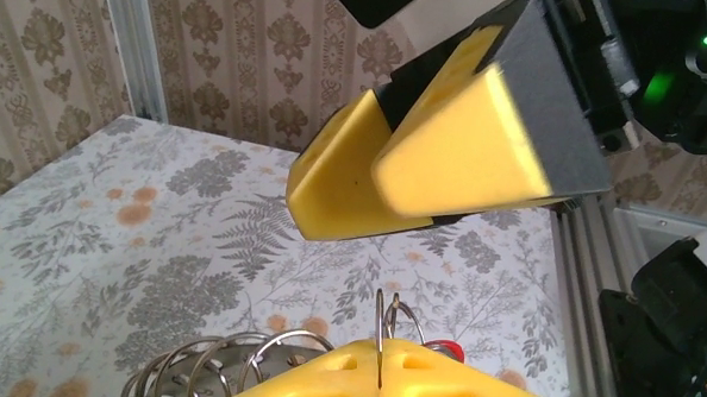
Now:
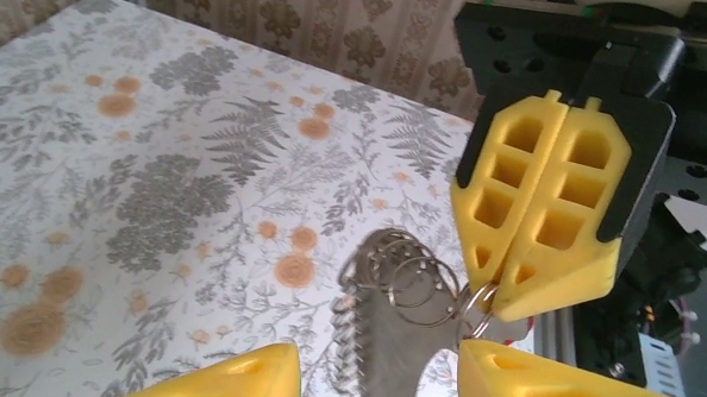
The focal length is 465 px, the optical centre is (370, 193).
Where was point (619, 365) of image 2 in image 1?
out of view
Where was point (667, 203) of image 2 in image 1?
[695, 251]
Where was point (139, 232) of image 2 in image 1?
[148, 336]
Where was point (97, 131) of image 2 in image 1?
[114, 240]
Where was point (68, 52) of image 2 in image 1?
[94, 171]
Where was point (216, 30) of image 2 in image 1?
[230, 136]
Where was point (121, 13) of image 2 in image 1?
[144, 131]
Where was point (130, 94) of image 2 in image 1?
[147, 202]
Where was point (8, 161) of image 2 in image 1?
[30, 276]
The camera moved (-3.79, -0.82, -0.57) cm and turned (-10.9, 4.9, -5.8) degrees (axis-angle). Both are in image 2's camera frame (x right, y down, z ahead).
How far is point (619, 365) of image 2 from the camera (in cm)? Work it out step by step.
Match in image 1: out of view, so can't triangulate
Depth: about 46.4 cm
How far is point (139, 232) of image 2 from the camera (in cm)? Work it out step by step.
Match in image 1: (148, 336)
Lens distortion: small
Corrected for the turn = (148, 336) rotated by (10.9, -4.9, 5.8) degrees = (97, 223)
Disparity in x = 97 - 139 = -42 px
Pixels from centre = 97 - 370 = -273 px
Depth = (focal length * move right - pixels from centre * move ahead) / disparity = (465 * (-3.79) - (-273) * (-0.57)) / (-42) = (-1762.35 - 155.61) / (-42) = -1917.96 / (-42) = 45.7 cm
